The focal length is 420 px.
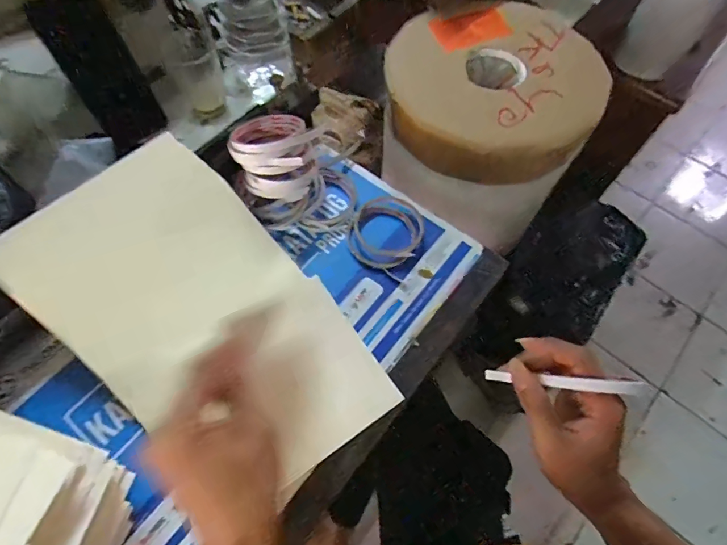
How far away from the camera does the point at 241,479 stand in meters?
0.244

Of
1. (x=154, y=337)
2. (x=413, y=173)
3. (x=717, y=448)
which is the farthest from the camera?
(x=717, y=448)

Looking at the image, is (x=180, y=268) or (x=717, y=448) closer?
(x=180, y=268)

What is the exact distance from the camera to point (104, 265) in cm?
41.0

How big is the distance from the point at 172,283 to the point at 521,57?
0.541 meters

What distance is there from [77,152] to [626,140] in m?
0.811

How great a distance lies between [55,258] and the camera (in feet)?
1.286

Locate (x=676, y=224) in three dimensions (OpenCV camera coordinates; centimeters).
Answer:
(105.8, -16.2, 143.5)

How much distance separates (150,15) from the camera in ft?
1.709

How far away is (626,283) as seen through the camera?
135.9 cm

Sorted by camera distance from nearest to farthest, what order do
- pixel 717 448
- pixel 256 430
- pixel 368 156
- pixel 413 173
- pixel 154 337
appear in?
1. pixel 256 430
2. pixel 154 337
3. pixel 413 173
4. pixel 368 156
5. pixel 717 448

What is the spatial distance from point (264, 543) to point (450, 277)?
33.4 centimetres

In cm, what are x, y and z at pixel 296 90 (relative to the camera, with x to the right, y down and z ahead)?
(-8.7, -23.6, 55.0)

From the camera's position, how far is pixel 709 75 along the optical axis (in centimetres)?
181.7

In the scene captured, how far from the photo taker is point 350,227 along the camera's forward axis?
1.702 feet

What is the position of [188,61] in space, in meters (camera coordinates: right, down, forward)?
(-0.231, -0.279, 0.561)

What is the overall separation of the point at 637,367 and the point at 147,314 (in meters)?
1.374

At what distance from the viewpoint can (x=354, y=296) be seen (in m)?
0.482

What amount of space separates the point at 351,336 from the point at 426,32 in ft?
1.389

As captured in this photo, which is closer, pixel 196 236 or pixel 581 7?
pixel 196 236

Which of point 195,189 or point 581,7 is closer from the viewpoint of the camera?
point 195,189

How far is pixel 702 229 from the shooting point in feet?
4.536

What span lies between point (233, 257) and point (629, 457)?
1.439m
